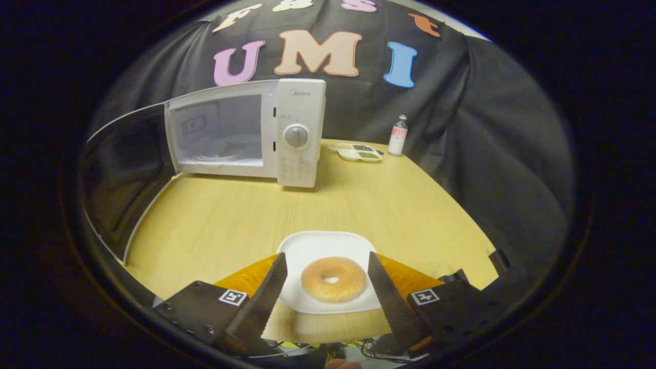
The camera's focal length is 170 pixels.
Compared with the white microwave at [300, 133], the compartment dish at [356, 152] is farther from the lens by 0.274 metres.
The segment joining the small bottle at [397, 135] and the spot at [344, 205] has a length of 0.436 metres.
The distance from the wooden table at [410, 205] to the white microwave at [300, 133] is 0.290 metres.
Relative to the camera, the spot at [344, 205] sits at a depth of 0.322 metres.
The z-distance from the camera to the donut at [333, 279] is 0.174 metres.
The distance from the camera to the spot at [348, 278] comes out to 0.165 metres.
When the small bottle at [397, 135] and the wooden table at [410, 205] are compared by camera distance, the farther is the small bottle.
